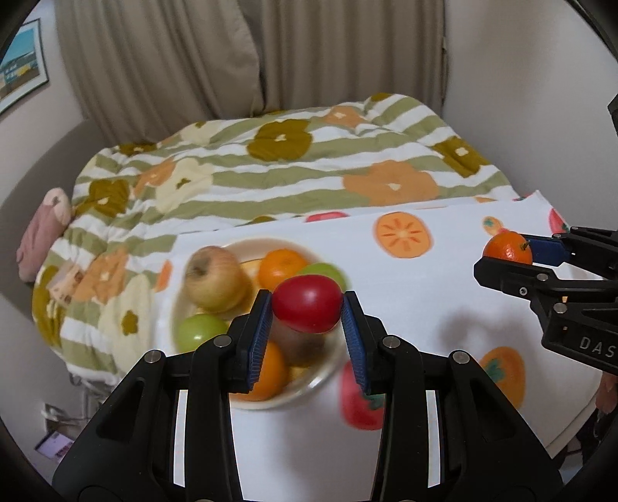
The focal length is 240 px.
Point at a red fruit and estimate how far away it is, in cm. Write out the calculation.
Location: (333, 215)
Edges: (306, 218), (345, 213)
Apparent span = sqrt((345 - 306)**2 + (218 - 213)**2) = 39 px
Actual span ~ 6.3 cm
Distance = focal length * actual span / apparent span = 240 * 6.3 / 39 = 38.8 cm
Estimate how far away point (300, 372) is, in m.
0.204
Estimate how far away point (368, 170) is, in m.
0.704
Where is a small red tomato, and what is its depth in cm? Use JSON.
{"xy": [305, 302], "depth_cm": 10.6}
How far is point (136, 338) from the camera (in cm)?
42.9
